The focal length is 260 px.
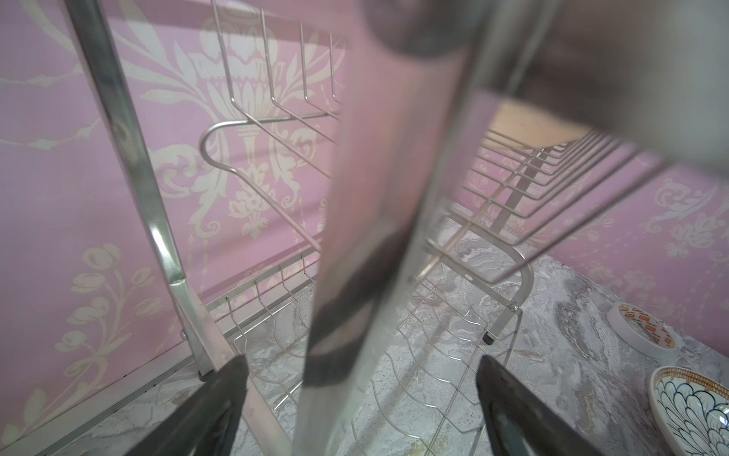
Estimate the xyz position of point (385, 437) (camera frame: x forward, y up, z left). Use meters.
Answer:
(0.272, -0.213, -0.025)

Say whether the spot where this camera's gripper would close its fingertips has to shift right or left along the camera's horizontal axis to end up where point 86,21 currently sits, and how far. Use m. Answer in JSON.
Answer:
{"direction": "left", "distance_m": 0.112}

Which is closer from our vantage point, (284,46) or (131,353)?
(284,46)

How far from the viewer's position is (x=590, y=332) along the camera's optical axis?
1.485 feet

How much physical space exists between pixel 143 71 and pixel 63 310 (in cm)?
19.0

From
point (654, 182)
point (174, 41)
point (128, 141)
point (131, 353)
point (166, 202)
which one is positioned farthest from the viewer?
point (654, 182)

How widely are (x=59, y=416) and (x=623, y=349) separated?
29.79 inches

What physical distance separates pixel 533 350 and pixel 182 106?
1.725 ft

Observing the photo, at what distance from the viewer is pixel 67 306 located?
20.7 cm

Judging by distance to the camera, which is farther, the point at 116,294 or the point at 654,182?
the point at 654,182

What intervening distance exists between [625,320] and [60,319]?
32.07 inches

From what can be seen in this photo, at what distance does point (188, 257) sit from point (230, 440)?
0.23 m

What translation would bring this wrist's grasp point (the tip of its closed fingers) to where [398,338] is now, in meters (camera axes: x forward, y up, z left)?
(0.271, -0.101, -0.053)

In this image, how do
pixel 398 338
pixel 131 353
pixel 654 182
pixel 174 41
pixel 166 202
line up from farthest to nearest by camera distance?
pixel 654 182 → pixel 398 338 → pixel 131 353 → pixel 166 202 → pixel 174 41

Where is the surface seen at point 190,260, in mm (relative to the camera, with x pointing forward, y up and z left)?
(270, -36, 181)

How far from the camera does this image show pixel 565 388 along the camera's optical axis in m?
0.36

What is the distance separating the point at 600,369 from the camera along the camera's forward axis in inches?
15.63

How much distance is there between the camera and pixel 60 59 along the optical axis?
146mm

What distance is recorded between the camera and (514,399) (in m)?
0.07

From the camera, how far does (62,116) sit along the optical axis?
0.512 feet

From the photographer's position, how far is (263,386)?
0.934 ft

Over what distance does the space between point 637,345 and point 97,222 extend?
74.7 centimetres

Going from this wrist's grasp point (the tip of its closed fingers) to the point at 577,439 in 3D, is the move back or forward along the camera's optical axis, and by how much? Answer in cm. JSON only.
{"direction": "back", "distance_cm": 3.4}

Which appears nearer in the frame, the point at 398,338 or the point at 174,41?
the point at 174,41

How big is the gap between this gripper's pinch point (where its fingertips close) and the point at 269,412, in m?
0.09

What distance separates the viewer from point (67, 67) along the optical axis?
0.489 ft

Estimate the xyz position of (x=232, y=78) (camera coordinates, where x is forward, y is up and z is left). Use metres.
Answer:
(0.216, 0.115, 0.109)
